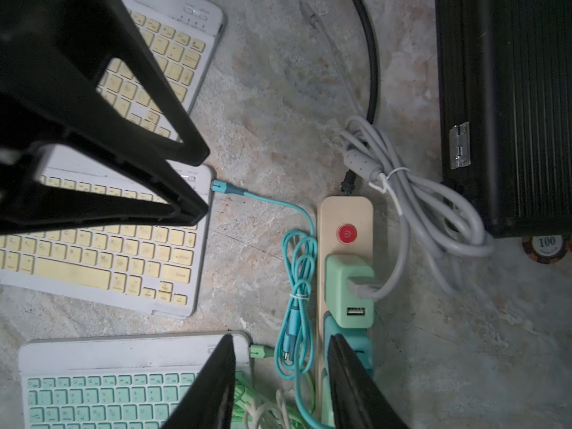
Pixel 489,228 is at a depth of 18.6 cm.
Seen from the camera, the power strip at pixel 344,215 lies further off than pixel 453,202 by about 10.4 cm.
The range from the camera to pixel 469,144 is 19.5 cm.
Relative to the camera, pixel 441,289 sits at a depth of 24.5 cm.
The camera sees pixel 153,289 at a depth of 24.3 cm.
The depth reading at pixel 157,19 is 24.2 cm.
